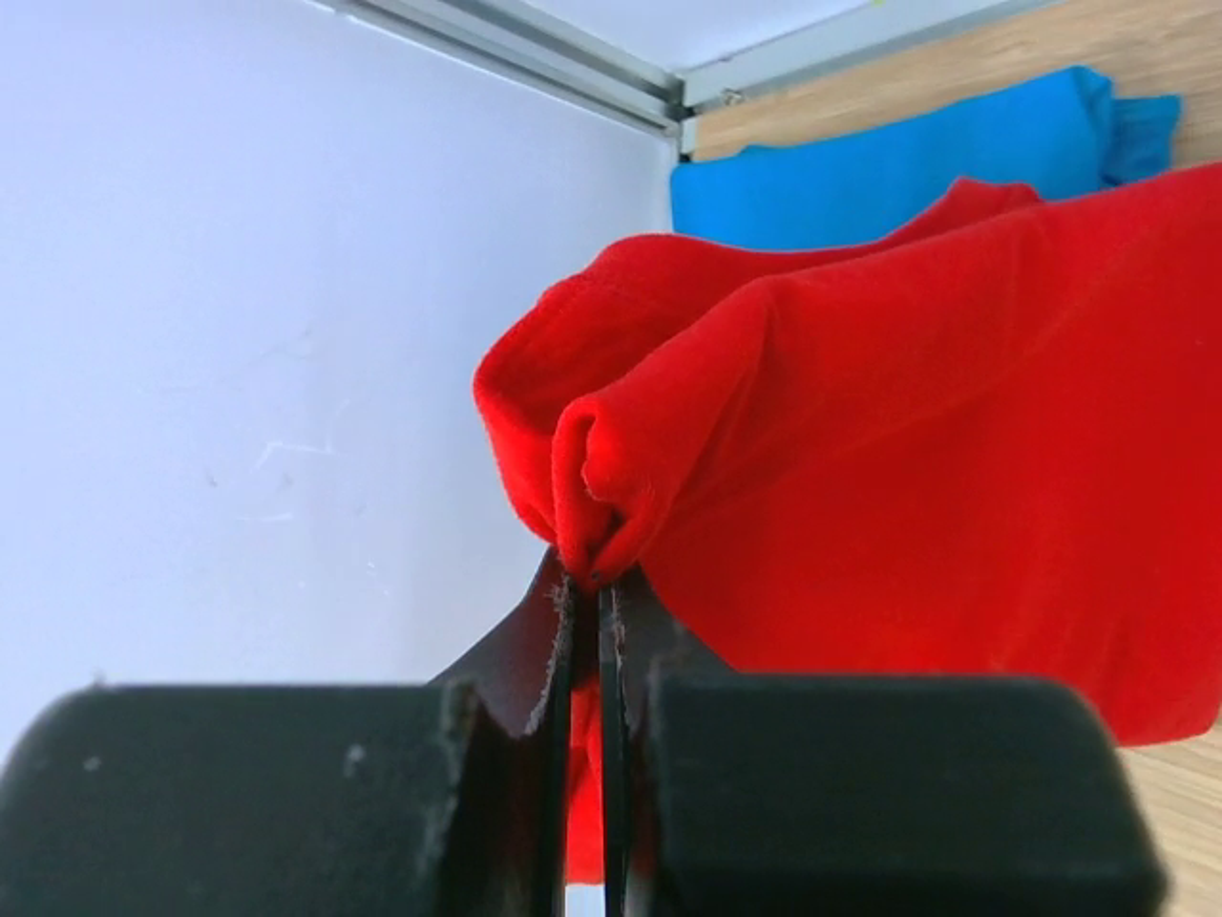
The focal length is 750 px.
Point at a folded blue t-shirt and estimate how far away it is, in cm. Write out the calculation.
Position in the image: (879, 163)
Edge pixels: (674, 230), (1181, 105)
Size in the image = sqrt((1181 - 674)^2 + (230 - 105)^2) = 522 px
Physical size: about 23.3 cm
Depth = focal length * physical size / size in the image = 750 * 23.3 / 522 = 33.5 cm
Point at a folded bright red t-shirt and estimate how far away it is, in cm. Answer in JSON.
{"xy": [917, 421], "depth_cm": 18.2}
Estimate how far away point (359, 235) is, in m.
0.390
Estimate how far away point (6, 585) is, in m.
0.309
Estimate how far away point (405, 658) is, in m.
0.435
